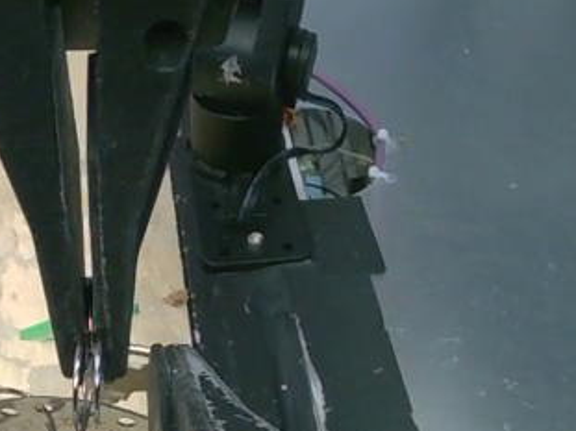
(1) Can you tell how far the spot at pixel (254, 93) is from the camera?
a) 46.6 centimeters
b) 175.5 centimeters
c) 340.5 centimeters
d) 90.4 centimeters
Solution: a
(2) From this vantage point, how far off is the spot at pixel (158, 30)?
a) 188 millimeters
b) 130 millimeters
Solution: b
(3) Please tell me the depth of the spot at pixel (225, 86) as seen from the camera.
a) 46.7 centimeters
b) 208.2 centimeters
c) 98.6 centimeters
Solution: a
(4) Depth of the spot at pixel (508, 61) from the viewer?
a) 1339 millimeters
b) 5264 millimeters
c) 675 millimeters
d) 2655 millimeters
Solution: c
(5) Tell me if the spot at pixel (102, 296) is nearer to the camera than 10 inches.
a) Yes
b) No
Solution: a
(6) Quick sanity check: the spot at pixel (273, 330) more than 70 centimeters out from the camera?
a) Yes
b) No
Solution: b
